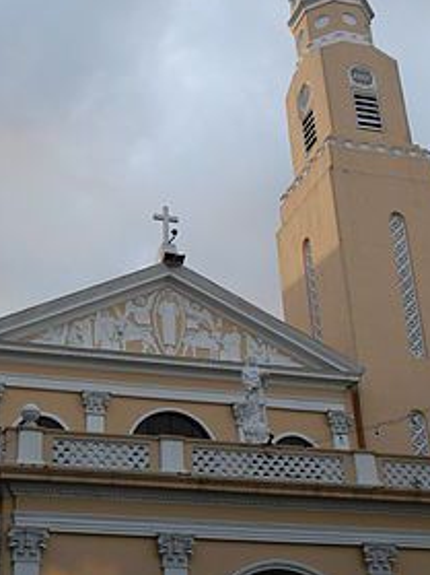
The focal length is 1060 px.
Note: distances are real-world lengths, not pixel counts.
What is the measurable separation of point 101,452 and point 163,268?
26.3ft

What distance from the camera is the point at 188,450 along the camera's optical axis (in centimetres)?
1582

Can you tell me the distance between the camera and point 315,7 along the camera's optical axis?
30898 mm

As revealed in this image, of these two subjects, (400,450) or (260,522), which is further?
(400,450)

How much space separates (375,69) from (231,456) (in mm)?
16594

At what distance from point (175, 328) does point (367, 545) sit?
7940 millimetres

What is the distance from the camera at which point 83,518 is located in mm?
14716

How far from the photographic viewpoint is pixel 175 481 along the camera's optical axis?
1520cm

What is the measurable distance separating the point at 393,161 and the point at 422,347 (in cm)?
521

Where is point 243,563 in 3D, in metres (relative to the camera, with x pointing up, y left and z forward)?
(-3.98, -0.41, 15.35)

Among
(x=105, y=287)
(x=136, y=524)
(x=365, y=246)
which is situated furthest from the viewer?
(x=365, y=246)

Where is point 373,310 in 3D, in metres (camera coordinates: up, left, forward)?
(-0.54, -3.73, 25.52)

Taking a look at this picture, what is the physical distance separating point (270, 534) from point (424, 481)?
295 cm

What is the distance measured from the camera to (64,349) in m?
21.3

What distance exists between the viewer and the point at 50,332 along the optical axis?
2161cm

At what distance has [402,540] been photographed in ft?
53.4

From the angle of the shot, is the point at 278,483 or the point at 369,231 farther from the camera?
the point at 369,231

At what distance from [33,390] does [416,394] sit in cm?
906

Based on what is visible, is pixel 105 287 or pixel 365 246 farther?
pixel 365 246

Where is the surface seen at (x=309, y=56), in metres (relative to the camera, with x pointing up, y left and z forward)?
(6.41, -2.61, 29.93)

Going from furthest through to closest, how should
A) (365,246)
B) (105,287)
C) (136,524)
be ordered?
(365,246) > (105,287) > (136,524)

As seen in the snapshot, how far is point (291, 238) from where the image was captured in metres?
29.0

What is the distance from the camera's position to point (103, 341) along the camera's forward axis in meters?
21.9
